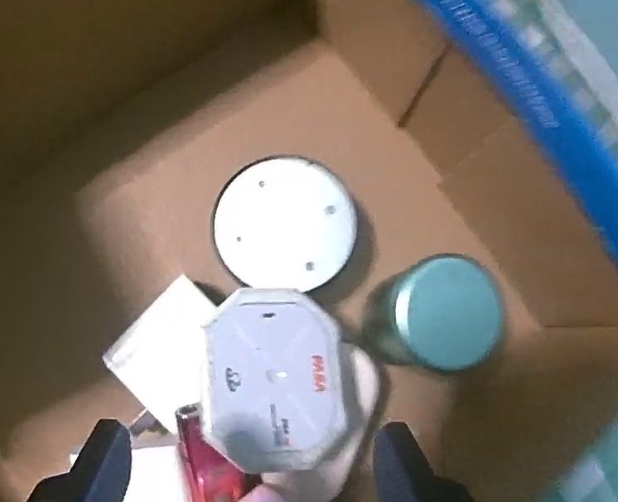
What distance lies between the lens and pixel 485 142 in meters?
0.201

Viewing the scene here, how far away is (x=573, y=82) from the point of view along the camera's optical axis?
25.72 inches

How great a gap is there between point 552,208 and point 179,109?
0.591 ft

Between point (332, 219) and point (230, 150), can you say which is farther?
point (230, 150)

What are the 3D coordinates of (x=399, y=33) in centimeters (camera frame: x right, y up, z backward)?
(4.0, 9.3, -20.4)

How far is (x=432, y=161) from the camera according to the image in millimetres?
253

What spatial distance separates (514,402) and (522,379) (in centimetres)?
1.9

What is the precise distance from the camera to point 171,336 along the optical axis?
0.202 m

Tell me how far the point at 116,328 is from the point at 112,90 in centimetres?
11.7

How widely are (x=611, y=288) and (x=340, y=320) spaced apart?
123mm

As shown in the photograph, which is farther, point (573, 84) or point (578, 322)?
point (573, 84)

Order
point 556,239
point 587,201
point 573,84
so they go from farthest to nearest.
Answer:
point 573,84 → point 556,239 → point 587,201

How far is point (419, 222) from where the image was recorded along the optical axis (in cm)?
25.0

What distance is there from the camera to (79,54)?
0.631 feet

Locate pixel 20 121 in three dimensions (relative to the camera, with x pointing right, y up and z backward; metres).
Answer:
(-0.128, 0.062, -0.200)

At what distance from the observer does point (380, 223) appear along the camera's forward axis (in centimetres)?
24.8

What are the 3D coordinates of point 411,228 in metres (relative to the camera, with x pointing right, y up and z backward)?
(0.050, 0.012, -0.249)

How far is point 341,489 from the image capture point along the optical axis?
214 millimetres

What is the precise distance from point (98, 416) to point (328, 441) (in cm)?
11.6

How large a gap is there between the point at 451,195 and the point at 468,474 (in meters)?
0.138

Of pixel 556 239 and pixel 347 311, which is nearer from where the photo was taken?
pixel 556 239

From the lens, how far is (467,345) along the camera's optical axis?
0.176 metres

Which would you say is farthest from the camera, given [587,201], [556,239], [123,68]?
[123,68]
